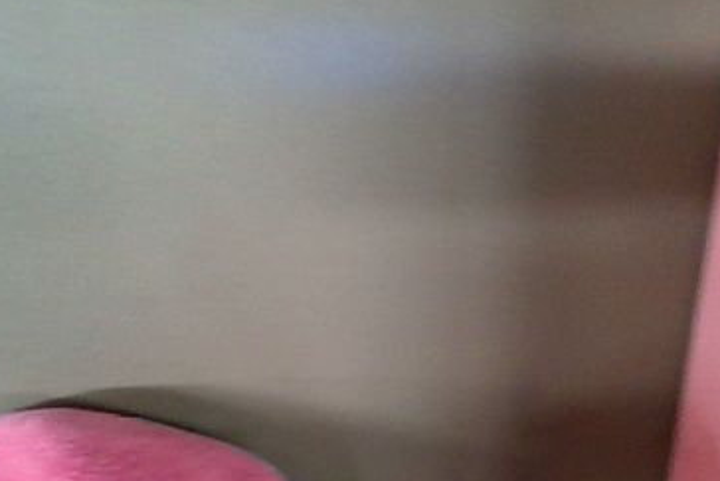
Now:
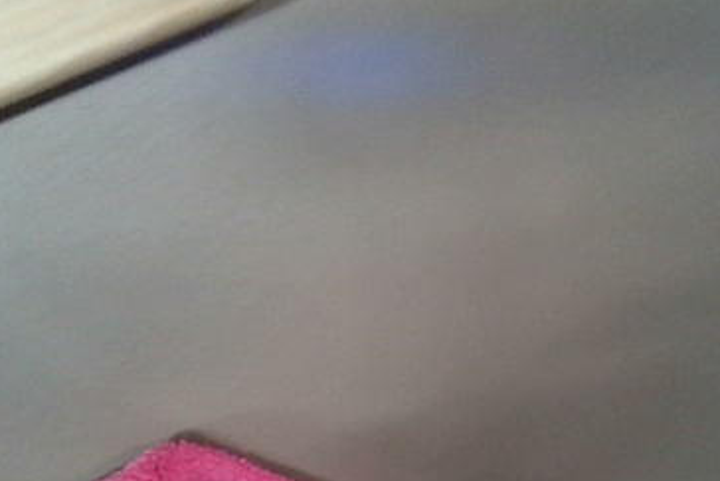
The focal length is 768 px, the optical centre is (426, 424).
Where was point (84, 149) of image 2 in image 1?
out of view
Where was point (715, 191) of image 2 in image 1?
[59, 306]
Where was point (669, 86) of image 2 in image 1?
[15, 219]
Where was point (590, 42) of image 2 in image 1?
out of view
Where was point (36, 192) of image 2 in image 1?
out of view
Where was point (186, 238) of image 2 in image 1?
out of view
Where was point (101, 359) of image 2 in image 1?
out of view
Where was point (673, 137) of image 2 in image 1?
[21, 258]
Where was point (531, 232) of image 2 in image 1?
out of view
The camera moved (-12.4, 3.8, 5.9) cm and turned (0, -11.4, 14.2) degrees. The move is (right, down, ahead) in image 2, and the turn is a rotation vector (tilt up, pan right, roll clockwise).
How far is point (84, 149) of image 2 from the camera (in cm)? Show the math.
In image 1: out of view, so can't triangulate
Depth by eye ≈ 15.5 cm
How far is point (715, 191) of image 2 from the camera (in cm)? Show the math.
In image 1: (59, 306)
Lens distortion: small
With the camera's turn undone = (59, 306) rotated by (0, 11.4, -14.2) degrees = (215, 383)
Parallax in x = 215 - 715 = -500 px
Pixels from centre = 215 - 426 = -211 px
Depth = (focal length × move right - pixels from centre × move ahead) / parallax = (768 × (-12.4) - (-211) × 5.9) / (-500) = (-9523.2 - (-1244.9)) / (-500) = -8278.3 / (-500) = 16.6 cm
